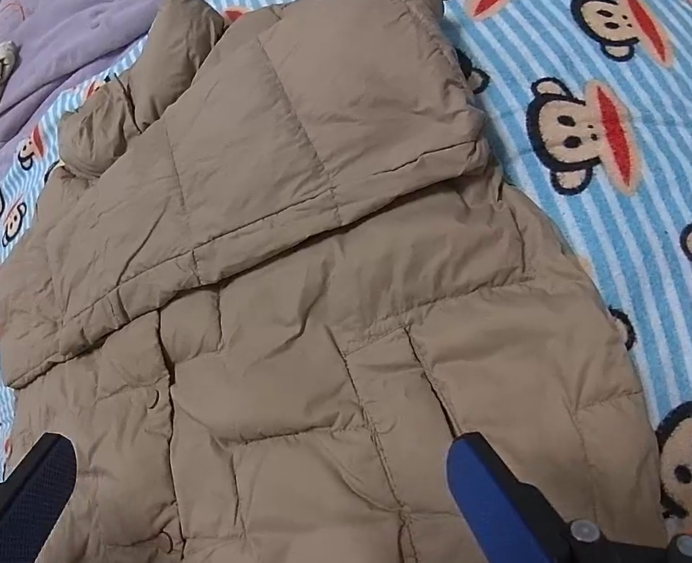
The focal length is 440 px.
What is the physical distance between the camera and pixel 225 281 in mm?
282

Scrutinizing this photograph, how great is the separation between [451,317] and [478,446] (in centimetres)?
12.1

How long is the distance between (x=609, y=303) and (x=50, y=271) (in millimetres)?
473

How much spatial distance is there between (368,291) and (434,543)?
0.430ft

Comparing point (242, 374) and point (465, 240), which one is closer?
point (465, 240)

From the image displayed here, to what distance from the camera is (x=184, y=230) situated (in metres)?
0.28

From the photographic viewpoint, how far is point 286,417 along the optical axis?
227 mm

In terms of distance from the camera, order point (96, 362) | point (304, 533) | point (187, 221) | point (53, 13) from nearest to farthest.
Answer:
point (304, 533) < point (187, 221) < point (96, 362) < point (53, 13)

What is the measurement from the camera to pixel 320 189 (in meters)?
0.24

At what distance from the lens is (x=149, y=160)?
0.31 m

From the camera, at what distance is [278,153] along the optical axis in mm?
253

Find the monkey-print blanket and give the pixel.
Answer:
(664, 124)

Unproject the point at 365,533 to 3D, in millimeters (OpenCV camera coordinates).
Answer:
(14, 120, 188)

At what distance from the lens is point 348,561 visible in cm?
18.4

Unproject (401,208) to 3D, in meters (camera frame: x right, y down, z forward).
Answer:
(0.030, -0.039, 0.232)

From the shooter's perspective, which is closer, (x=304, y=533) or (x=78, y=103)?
(x=304, y=533)

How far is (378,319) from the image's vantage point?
9.12 inches

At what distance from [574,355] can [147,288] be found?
0.898ft
